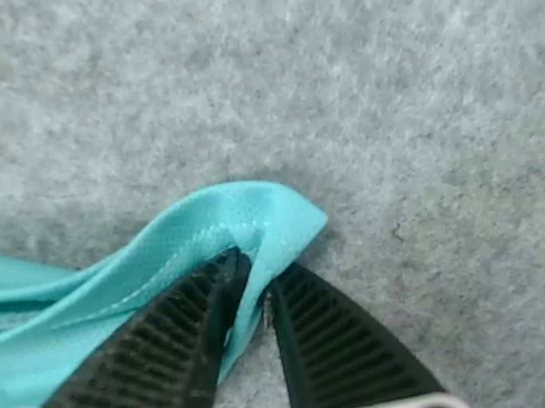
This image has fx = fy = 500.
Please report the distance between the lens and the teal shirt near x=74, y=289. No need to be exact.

11 cm

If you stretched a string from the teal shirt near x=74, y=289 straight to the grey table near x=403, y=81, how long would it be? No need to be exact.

9 cm

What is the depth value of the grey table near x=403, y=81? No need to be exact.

11 cm

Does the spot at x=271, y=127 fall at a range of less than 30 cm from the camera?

Yes

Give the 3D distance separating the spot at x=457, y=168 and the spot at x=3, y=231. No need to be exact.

11 cm

